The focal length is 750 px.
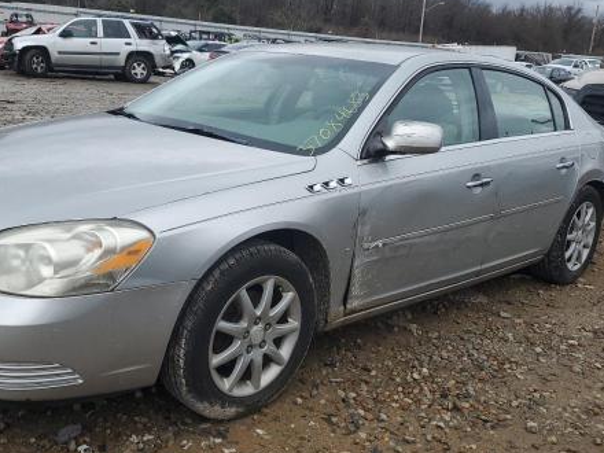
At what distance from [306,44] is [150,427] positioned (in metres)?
2.57

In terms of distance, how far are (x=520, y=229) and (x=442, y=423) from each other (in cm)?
161

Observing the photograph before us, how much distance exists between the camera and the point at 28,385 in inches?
96.9

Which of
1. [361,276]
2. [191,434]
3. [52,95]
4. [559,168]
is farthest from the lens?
[52,95]

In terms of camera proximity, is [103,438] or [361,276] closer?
[103,438]

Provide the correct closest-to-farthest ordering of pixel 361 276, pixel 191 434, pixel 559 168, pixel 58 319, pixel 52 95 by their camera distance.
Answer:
pixel 58 319 → pixel 191 434 → pixel 361 276 → pixel 559 168 → pixel 52 95

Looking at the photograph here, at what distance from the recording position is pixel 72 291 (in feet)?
8.07

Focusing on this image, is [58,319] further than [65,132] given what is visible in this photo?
No

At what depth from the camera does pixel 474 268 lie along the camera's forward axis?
164 inches

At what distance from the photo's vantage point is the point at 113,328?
254 cm

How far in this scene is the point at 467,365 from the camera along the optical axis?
383 centimetres

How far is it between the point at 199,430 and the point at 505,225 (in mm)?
2192

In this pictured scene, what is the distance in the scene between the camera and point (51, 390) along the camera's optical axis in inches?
98.6

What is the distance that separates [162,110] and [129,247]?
159 centimetres

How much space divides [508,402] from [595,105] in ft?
17.3

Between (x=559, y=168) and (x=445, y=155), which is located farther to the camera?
(x=559, y=168)

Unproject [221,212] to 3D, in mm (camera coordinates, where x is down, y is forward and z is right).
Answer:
(-54, 2806, -301)

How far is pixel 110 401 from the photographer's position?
3.07 metres

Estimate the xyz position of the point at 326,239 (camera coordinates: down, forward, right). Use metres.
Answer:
(0.06, 3.20, 0.10)

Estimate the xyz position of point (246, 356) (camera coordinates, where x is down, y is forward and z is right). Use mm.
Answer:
(519, 3005, -223)

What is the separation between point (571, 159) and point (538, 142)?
1.27ft

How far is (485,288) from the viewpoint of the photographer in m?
5.01

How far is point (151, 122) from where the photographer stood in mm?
3809
